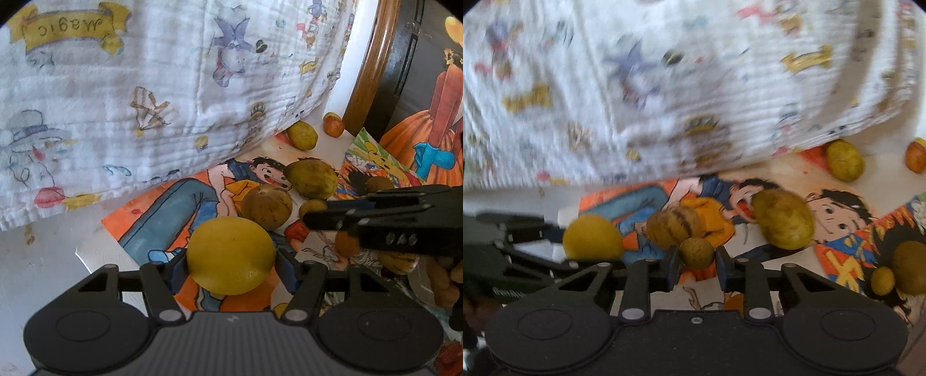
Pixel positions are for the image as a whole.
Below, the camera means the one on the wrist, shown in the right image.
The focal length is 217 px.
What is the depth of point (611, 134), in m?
0.202
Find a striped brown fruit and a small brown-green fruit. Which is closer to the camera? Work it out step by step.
Striped brown fruit: pixel (674, 228), depth ≈ 18.0 cm
Small brown-green fruit: pixel (696, 252), depth ≈ 12.6 cm
Comparison: 12.6 < 18.0
Answer: small brown-green fruit
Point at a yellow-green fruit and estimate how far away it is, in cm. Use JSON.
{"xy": [844, 163], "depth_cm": 24.8}
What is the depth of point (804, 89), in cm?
19.7
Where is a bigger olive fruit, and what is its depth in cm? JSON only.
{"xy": [783, 223], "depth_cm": 17.2}
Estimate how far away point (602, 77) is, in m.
0.167
